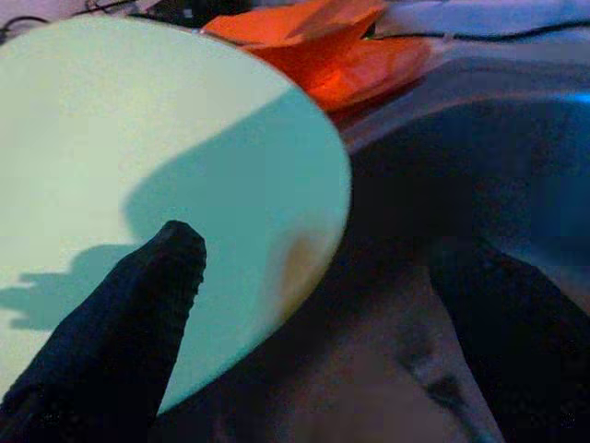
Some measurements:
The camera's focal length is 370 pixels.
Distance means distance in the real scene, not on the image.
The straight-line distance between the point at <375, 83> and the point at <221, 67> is 16.5 centimetres.
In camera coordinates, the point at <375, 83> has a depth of 30.9 centimetres.
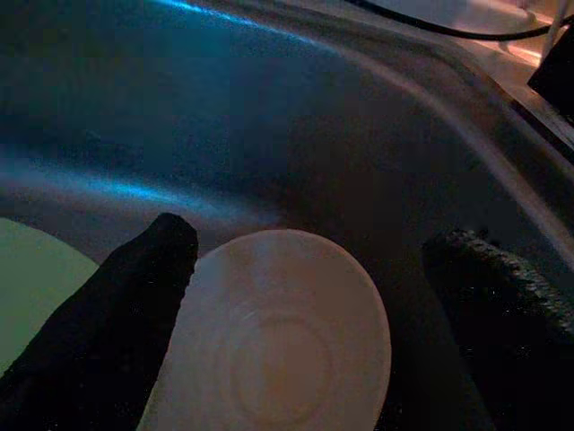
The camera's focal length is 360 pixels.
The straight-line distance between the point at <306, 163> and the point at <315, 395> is 15.9 centimetres.
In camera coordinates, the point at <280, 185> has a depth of 29.2 centimetres.
